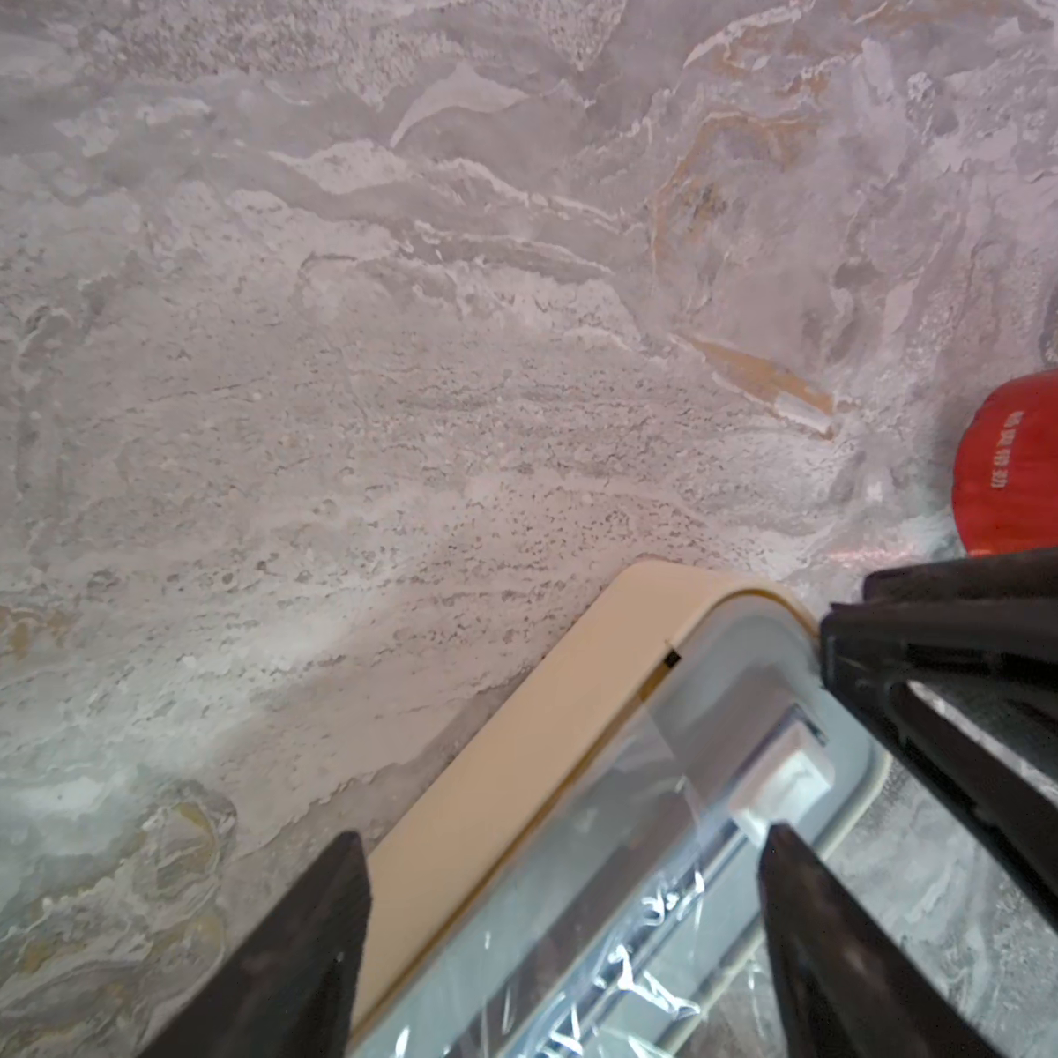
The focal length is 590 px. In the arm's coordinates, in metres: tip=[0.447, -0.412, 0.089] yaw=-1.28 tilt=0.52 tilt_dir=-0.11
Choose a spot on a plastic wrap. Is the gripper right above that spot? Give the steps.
Plastic wrap: at (587, 960)
Going straight down, the gripper lands at: (555, 823)
Gap right in the picture ≈ 0.005 m
Gap up in the picture ≈ -0.022 m
Picture right, in the arm's axes = (cos(yaw), sin(yaw)) = (cos(-1.28), sin(-1.28)) = (0.287, -0.958)
Picture up, in the arm's axes = (-sin(yaw), cos(yaw)) = (0.958, 0.287)
Move = gap right * picture right + gap up * picture up = 0.005 * (0.287, -0.958) + (-0.022) * (0.958, 0.287) = (-0.020, -0.011) m
New position = tip + move = (0.447, -0.412) + (-0.020, -0.011) = (0.427, -0.423) m
Distance to move = sqrt((-0.020)^2 + (-0.011)^2) = 0.023 m
Lined up (within 0.02 m)? 0.023 >= 0.02, so no
